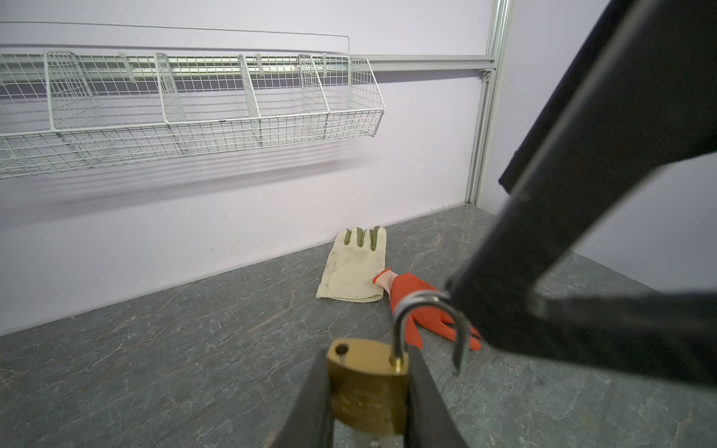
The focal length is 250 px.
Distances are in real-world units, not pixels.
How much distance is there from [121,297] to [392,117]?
0.71 m

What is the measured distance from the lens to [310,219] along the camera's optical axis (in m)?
0.65

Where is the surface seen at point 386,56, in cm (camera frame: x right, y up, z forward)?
(5.3, 34.4, 56.3)

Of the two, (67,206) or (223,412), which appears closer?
(223,412)

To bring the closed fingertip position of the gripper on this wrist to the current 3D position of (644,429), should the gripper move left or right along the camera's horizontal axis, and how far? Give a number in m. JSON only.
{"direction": "right", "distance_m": 0.320}

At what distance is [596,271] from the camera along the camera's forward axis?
522 mm

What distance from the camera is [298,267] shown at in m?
0.57

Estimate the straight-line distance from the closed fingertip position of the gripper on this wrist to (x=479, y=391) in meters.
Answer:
0.32

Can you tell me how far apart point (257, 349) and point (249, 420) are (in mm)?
97

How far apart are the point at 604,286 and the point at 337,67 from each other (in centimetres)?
66.6

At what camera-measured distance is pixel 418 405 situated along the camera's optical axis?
63 millimetres

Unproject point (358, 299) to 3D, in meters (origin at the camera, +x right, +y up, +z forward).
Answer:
(-0.008, -0.138, 0.470)

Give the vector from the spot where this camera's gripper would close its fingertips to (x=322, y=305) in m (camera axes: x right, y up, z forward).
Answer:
(-0.074, -0.096, 0.371)

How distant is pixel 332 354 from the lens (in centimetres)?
7.7

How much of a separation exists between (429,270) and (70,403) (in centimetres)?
58.5

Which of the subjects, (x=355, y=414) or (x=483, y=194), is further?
(x=483, y=194)

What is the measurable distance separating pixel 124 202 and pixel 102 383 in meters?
0.29

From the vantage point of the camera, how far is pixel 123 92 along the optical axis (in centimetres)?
40.3

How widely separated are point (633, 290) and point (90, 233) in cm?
102.1

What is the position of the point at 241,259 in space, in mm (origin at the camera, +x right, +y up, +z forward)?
(-289, -86, 597)

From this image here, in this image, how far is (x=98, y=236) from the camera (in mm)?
472

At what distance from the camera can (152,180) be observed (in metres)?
0.48

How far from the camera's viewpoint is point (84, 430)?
1.003 feet

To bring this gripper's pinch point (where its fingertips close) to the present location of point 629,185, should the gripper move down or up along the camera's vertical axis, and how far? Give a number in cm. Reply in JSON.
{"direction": "up", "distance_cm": 5.5}

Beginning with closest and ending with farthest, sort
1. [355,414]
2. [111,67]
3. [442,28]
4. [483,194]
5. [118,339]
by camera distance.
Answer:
[355,414] → [111,67] → [118,339] → [442,28] → [483,194]

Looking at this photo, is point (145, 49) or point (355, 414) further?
point (145, 49)

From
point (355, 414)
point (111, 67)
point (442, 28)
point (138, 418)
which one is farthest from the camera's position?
point (442, 28)
